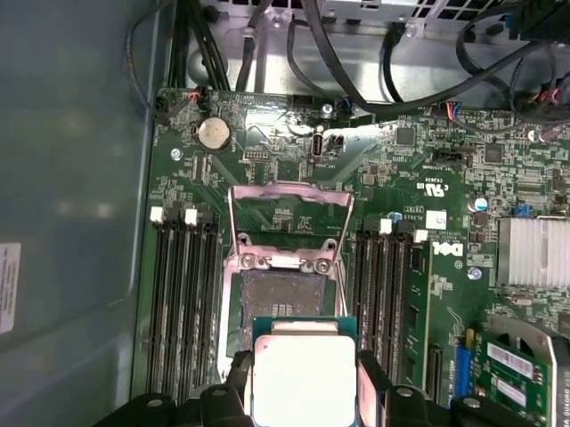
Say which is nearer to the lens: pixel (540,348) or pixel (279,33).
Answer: pixel (540,348)
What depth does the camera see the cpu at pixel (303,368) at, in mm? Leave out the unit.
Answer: 146
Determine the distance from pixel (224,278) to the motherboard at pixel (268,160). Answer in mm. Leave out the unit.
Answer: 80
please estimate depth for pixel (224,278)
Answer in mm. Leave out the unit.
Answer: 221
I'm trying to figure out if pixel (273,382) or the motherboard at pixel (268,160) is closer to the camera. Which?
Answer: pixel (273,382)
